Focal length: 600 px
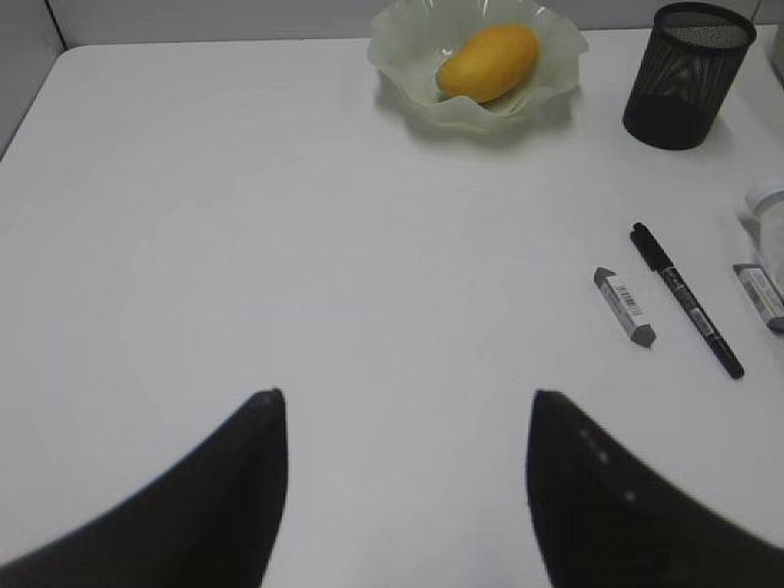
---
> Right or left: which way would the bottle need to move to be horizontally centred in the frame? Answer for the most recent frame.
left
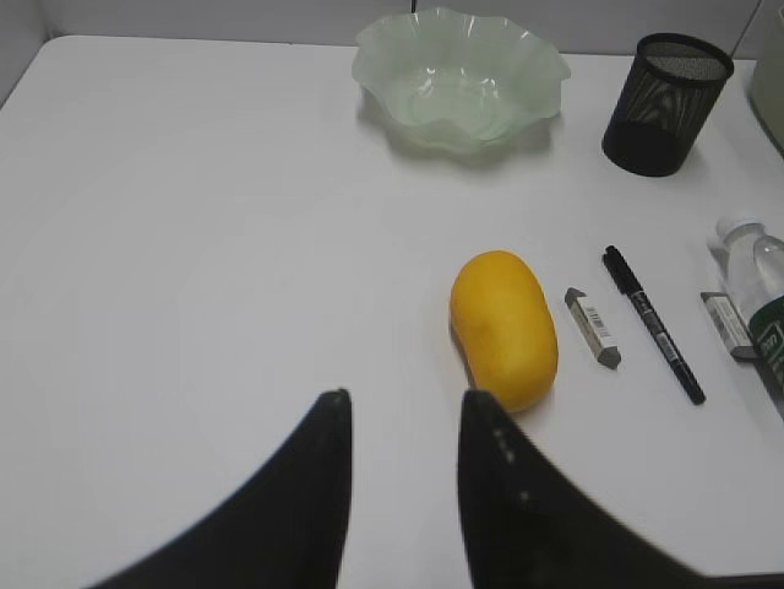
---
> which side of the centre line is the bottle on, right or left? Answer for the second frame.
right
